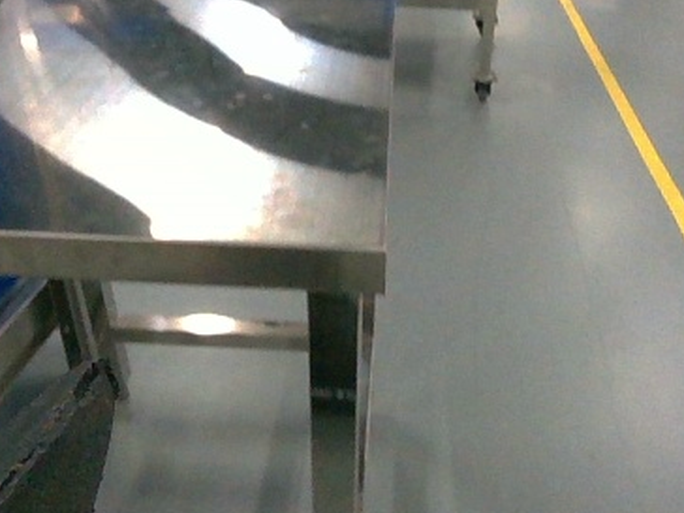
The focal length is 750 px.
1. Which is closer to where the photo was taken from, the surface at (x=339, y=425) or the surface at (x=94, y=303)?
surface at (x=339, y=425)
2. Which is closer to where the photo was taken from, the surface at (x=224, y=151) or the surface at (x=109, y=248)?
surface at (x=109, y=248)
3. Which is closer to where the photo was taken from, the surface at (x=352, y=342) or the surface at (x=124, y=335)?
surface at (x=352, y=342)
4. How far away from the viewer does the surface at (x=352, y=38) sit, in millimetres?
858
